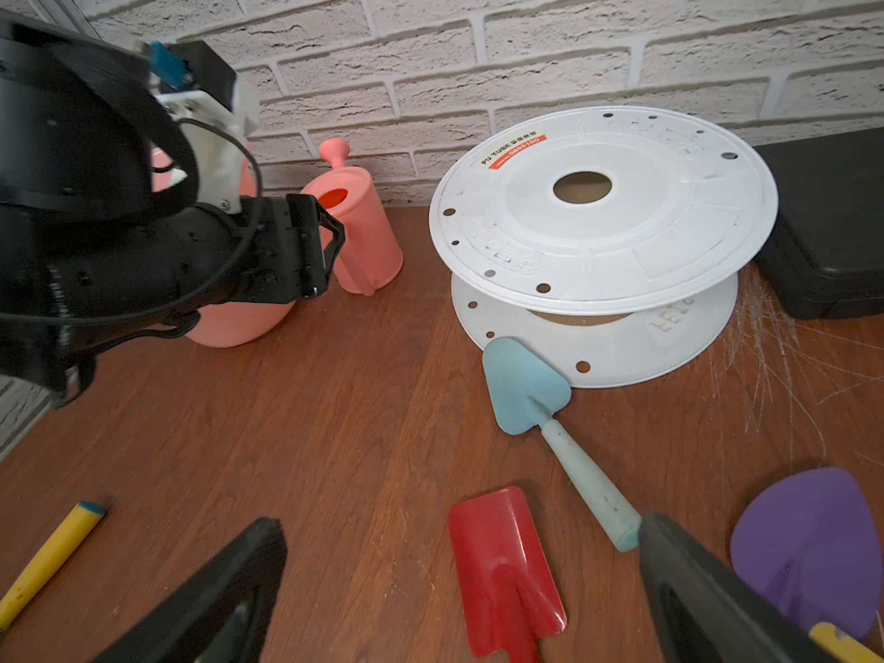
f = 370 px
Compared with the jaws, the pink watering can @ x=367, y=266 is off to the left.
The in-plane displacement between the gripper axis and the red plastic spade @ x=515, y=611 amounts to 1.4 inches to the right and 7.6 inches down.
I need to move sideways to line up with the white plastic spool @ x=647, y=252, and the move is 5.6 inches to the right.
The forward distance from the fingertips along the approach axis to the red plastic spade @ x=515, y=611 is 3.4 inches.
